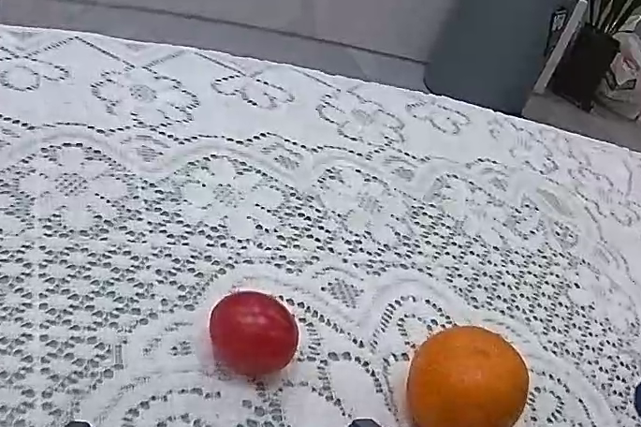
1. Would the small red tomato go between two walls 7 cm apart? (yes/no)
Yes
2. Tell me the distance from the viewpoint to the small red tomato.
24.4 cm
